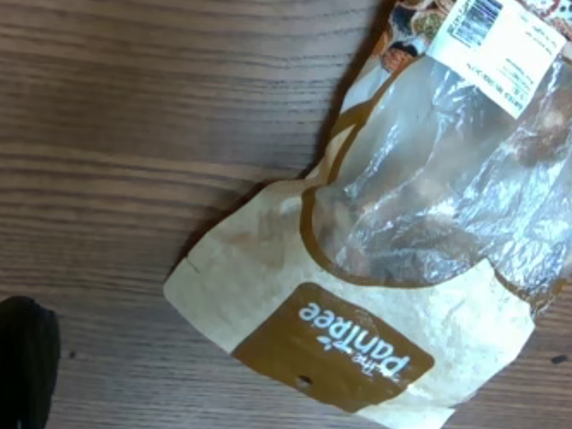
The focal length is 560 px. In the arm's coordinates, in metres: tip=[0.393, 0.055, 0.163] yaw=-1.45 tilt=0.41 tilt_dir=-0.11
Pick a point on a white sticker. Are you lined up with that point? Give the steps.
White sticker: pixel (497, 43)
Spot straight below the gripper: (279, 185)
Offset right in the picture ≈ 0.081 m
Offset up in the picture ≈ 0.063 m
Picture right, in the arm's axes = (cos(yaw), sin(yaw)) = (cos(-1.45), sin(-1.45)) = (0.121, -0.993)
Picture up, in the arm's axes = (-sin(yaw), cos(yaw)) = (0.993, 0.121)
Move = offset right × picture right + offset up × picture up = 0.081 × (0.121, -0.993) + 0.063 × (0.993, 0.121) = (0.072, -0.073) m
Target = tip + move = (0.393, 0.055) + (0.072, -0.073) = (0.465, -0.018) m
Distance to move = √(0.072² + (-0.073)²) = 0.103 m
Lined up (within 0.02 m)? 0.103 ≥ 0.02, so no
